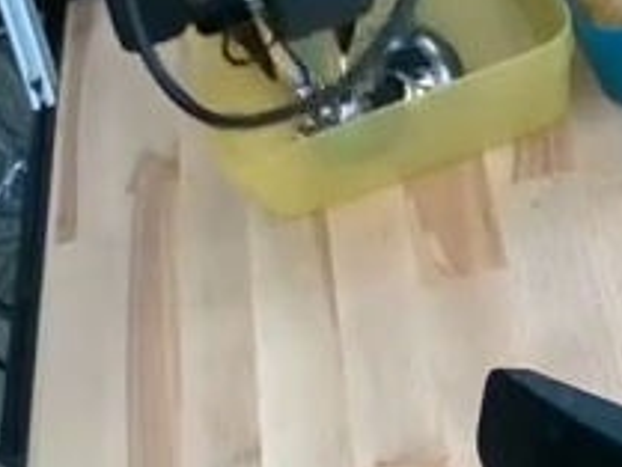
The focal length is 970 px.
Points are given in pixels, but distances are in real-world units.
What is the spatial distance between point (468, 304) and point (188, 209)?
18.4 centimetres

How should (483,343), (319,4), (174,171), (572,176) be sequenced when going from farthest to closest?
(174,171), (572,176), (483,343), (319,4)

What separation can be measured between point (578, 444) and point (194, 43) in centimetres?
56.7

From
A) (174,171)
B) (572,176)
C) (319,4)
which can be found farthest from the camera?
(174,171)

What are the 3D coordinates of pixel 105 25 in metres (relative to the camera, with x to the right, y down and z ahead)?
(-0.156, -0.158, 0.725)

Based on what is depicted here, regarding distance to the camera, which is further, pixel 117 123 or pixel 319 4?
pixel 117 123

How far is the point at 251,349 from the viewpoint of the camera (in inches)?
20.88

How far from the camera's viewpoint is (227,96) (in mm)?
632

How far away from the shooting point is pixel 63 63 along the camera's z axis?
0.72 m

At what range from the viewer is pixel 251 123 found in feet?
1.66

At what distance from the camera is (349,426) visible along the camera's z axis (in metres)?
0.49

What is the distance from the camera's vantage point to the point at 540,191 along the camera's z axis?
20.82 inches

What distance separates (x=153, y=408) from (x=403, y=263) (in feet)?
0.51

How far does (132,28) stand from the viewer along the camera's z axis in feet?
1.55

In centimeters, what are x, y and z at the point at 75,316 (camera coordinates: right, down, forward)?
(-14.3, 5.1, 57.9)

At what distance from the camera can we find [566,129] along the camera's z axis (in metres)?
0.54

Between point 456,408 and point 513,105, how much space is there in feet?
0.52

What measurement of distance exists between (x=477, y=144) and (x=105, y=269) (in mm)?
228

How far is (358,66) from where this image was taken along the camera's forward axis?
0.48 metres

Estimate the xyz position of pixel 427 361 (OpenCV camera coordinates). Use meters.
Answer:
(0.054, 0.063, 0.495)

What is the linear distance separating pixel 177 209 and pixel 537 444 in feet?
1.65

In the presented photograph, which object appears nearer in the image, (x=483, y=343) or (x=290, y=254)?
(x=483, y=343)

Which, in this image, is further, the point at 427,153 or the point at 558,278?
the point at 427,153
